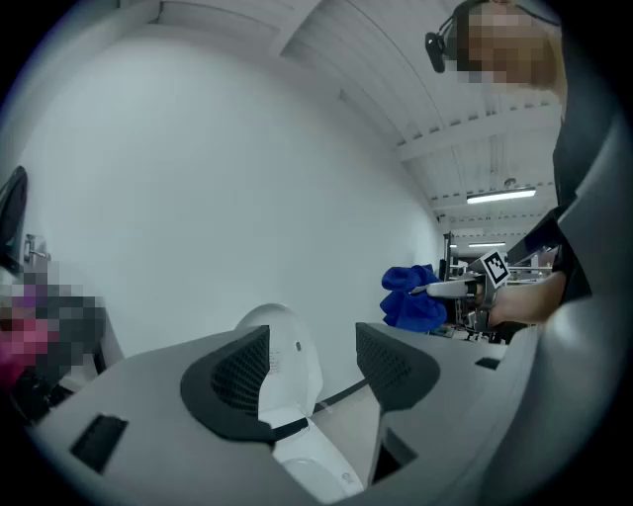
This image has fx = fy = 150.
ok so the blue cloth at x=410, y=299 and the surface at x=387, y=127, which one is further away from the camera in this shot
Answer: the surface at x=387, y=127
Do you think the surface at x=348, y=142 or the surface at x=405, y=158 is closer to the camera?
Answer: the surface at x=348, y=142
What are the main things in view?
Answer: In view are a gripper with black fingertips, a white toilet, a white wall, a blue cloth, a black-and-white square marker, ceiling lights, and a person with a blurred face wearing a headset.
Measured from the camera, is the surface at x=219, y=351 farther than the surface at x=406, y=279?
Answer: no
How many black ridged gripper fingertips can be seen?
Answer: There are two black ridged gripper fingertips.
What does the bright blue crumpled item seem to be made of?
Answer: Soft fabric
quick q: the toilet lid at x=286, y=361 under 200 mm from the cam?
Answer: no
